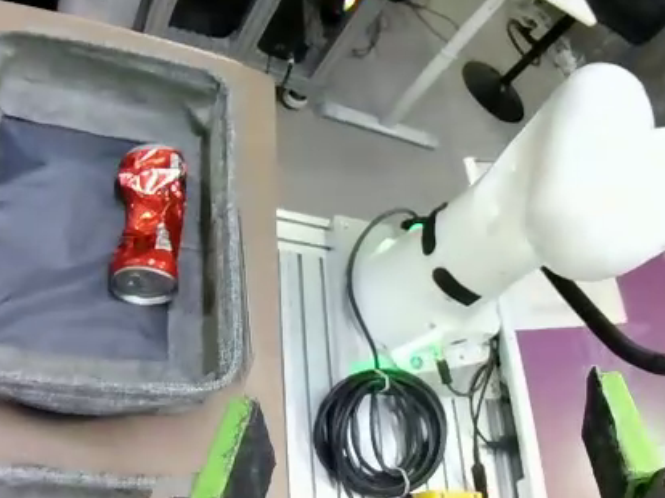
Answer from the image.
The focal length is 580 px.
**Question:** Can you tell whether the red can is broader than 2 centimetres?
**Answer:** yep

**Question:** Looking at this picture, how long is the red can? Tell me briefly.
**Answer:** I'd guess 12.9 centimetres.

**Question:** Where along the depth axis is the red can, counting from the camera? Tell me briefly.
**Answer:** Around 41.1 centimetres.

